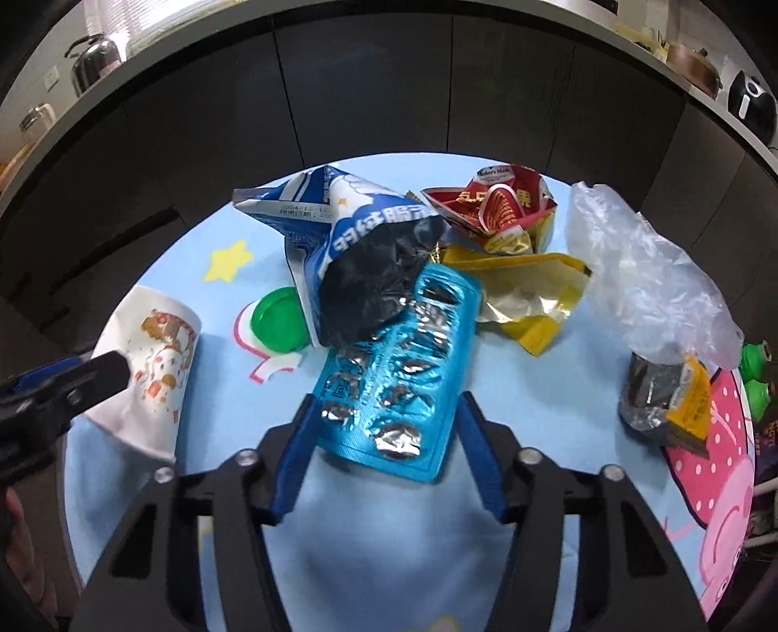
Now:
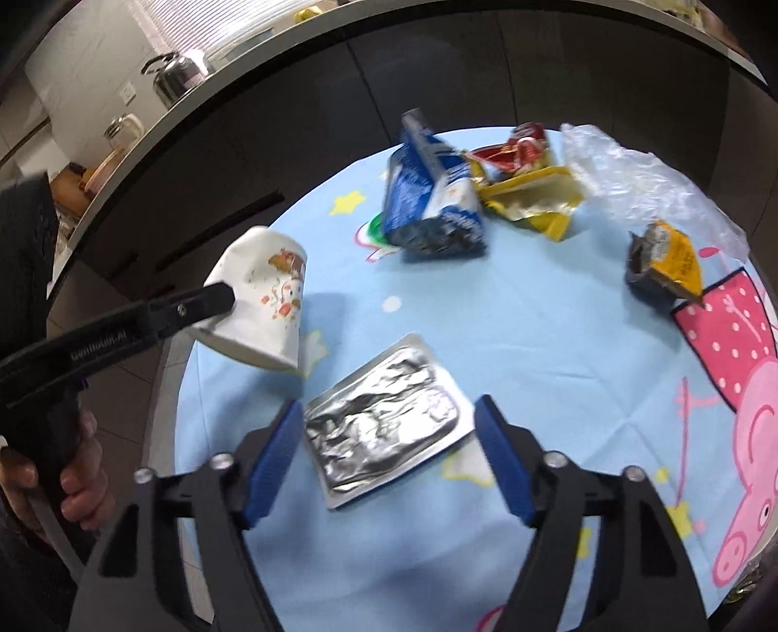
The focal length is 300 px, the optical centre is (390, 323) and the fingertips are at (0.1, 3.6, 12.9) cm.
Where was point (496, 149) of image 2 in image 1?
[452, 193]
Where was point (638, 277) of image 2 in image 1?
[639, 419]
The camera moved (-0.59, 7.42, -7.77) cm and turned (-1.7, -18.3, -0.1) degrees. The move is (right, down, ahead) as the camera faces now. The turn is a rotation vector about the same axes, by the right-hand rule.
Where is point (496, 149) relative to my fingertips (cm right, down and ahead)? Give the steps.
In image 1: (452, 193)
Lens distortion: too large to triangulate
Estimated depth ≈ 23.3 cm
Right of the camera ≈ 9.9 cm
Down from the camera ≈ -16.3 cm
Offset = (right, down, depth) − fingertips = (9.9, -16.3, 23.3) − (0.1, 3.6, 12.9) = (9.8, -19.9, 10.4) cm
Between the fingers? no
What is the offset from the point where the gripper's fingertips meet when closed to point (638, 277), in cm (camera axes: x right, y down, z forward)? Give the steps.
In image 1: (639, 419)
Lens distortion: too large to triangulate
Estimated depth ≈ 13.9 cm
Right of the camera ≈ 15.7 cm
Down from the camera ≈ -2.9 cm
Offset = (right, down, depth) − fingertips = (15.7, -2.9, 13.9) − (0.1, 3.6, 12.9) = (15.6, -6.5, 1.0) cm
Between the fingers? no
